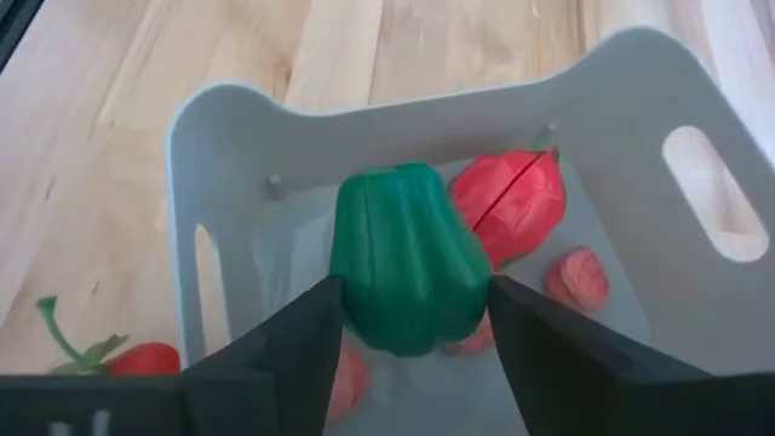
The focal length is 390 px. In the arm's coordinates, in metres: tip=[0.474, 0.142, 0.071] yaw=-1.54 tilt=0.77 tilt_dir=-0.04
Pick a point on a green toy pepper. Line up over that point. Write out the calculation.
Green toy pepper: pixel (406, 253)
Going straight down, the gripper lands at: (423, 287)
Gap right in the image ≈ -0.006 m
Gap up in the image ≈ 0.007 m
Image right, in the arm's axes = (cos(yaw), sin(yaw)) = (cos(-1.54), sin(-1.54)) = (0.031, -1.000)
Image up, in the arm's axes = (-sin(yaw), cos(yaw)) = (1.000, 0.031)
Move = gap right × image right + gap up × image up = -0.006 × (0.031, -1.000) + 0.007 × (1.000, 0.031) = (0.007, 0.006) m
New position = tip + move = (0.474, 0.142) + (0.007, 0.006) = (0.481, 0.148) m
Length of the move = √(0.007² + 0.006²) = 0.009 m
Lined up before the move (within 0.02 m)? 0.009 < 0.02, so yes
